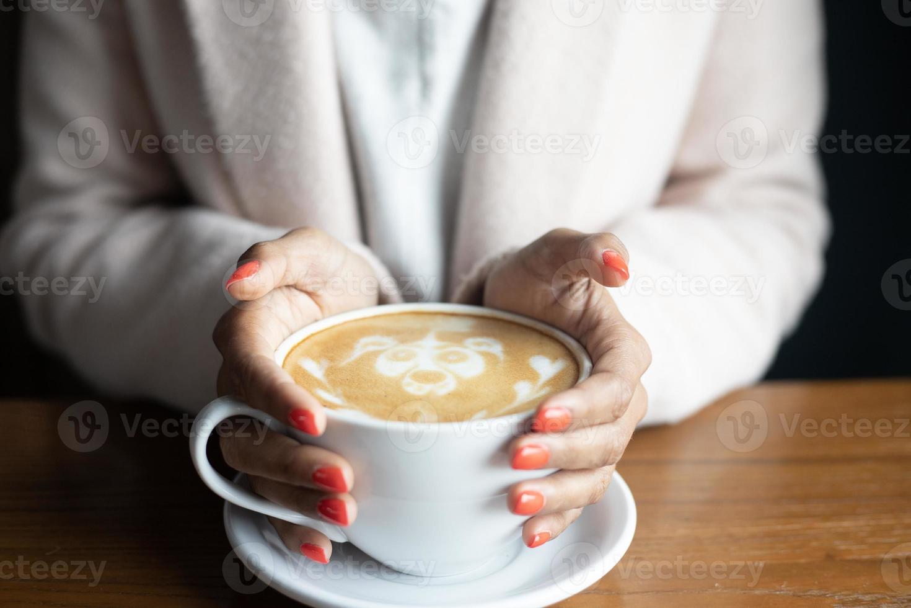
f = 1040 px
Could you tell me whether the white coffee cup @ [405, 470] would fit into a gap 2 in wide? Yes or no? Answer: No.
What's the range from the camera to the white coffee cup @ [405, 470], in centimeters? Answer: ~33.4 cm.
